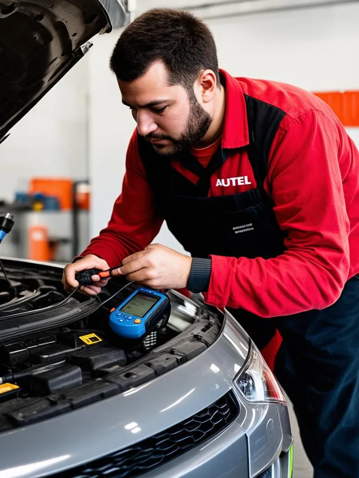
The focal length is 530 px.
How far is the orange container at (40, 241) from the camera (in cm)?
566.4
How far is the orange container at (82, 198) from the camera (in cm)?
612.9
